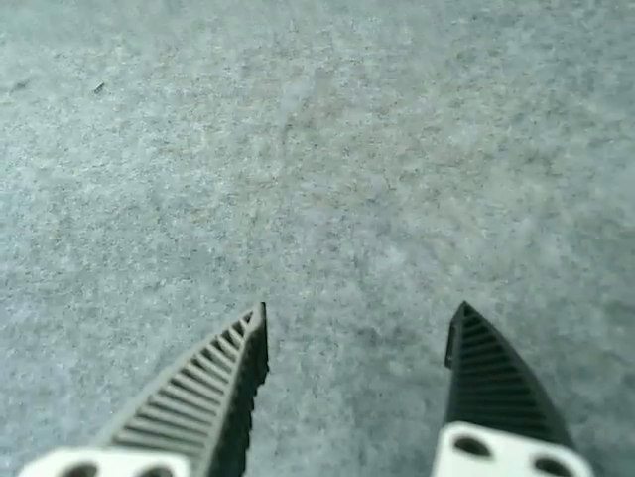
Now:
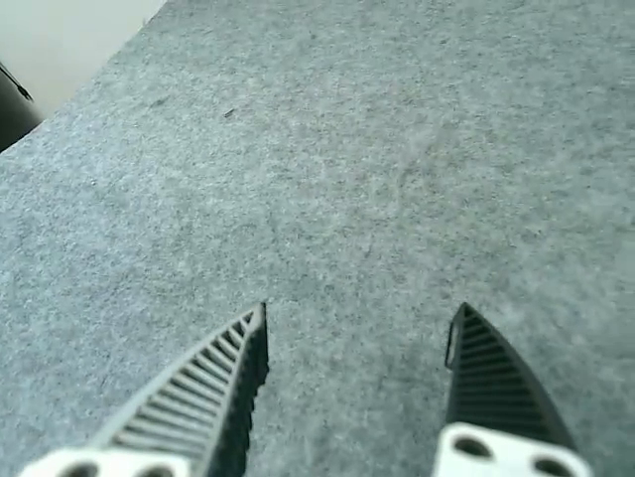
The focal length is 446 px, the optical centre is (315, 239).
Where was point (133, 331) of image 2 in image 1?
[20, 341]
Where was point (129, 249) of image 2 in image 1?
[6, 254]
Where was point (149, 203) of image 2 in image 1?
[21, 199]
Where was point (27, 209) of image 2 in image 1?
out of view
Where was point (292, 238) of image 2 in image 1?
[178, 214]
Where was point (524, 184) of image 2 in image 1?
[399, 125]
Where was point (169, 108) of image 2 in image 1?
[32, 91]
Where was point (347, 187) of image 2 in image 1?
[230, 152]
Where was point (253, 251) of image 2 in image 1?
[139, 235]
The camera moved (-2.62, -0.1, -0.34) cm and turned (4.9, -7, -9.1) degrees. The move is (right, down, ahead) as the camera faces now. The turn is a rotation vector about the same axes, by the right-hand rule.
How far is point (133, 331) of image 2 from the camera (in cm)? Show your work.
Match in image 1: (20, 341)
Lens distortion: small
Corrected for the turn = (20, 341) rotated by (-4.9, 7, 9.1) degrees = (74, 331)
Shift in x = 74 − 133 = -59 px
Pixels from centre = 74 − 315 = -241 px
Depth = (focal length × move right − pixels from centre × move ahead) / shift = (446 × (-2.62) − (-241) × (-0.34)) / (-59) = (-1168.52 − 81.94) / (-59) = -1250.46 / (-59) = 21.2 cm
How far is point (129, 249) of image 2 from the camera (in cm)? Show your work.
Match in image 1: (6, 254)
Lens distortion: small
Corrected for the turn = (6, 254) rotated by (-4.9, 7, 9.1) degrees = (79, 248)
Shift in x = 79 − 129 = -50 px
Pixels from centre = 79 − 315 = -236 px
Depth = (focal length × move right − pixels from centre × move ahead) / shift = (446 × (-2.62) − (-236) × (-0.34)) / (-50) = (-1168.52 − 80.24) / (-50) = -1248.76 / (-50) = 25.0 cm
